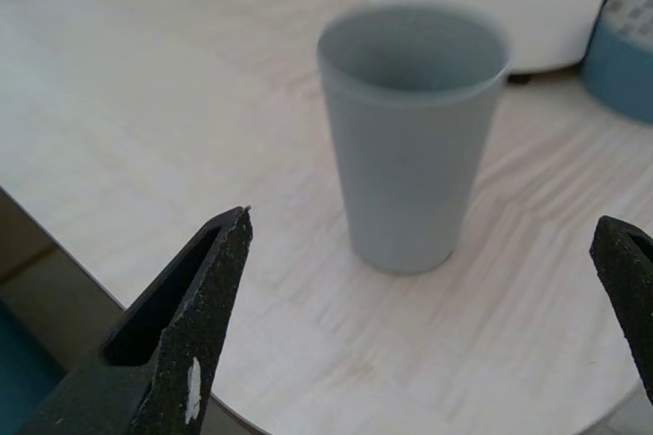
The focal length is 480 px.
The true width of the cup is 7.1 cm.
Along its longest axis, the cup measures 13.4 cm.
